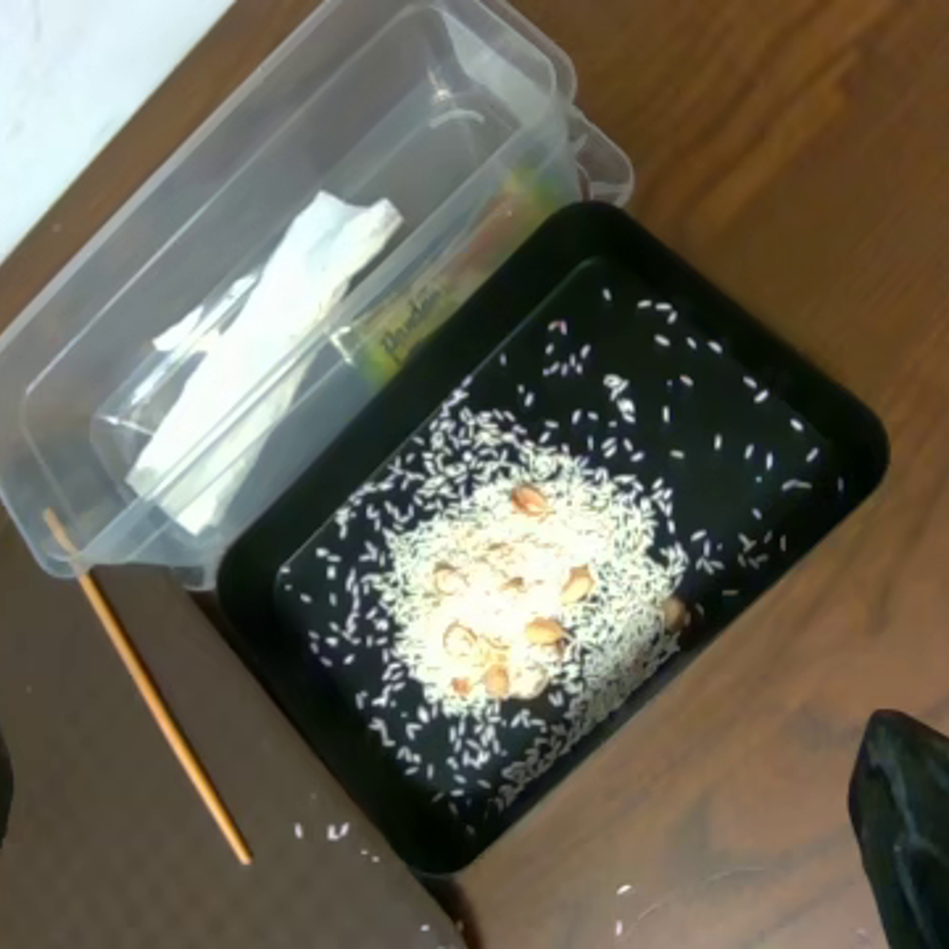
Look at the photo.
<question>What is the forward (approach-axis) distance from the jaw tips to the chopstick at <101, 602>, in centimeters? Reply in plain English.</question>
<answer>Around 34.3 cm to go.</answer>
<question>Are the gripper fingertips closer than 40 cm to the black tray at <776, 433>? (yes/no)</question>
<answer>Yes</answer>
<question>In which direction and by how much should the end effector translate sideways to align with the chopstick at <101, 602>, in centimeters? Reply in plain English.</question>
<answer>It's 18.5 cm to the left.</answer>
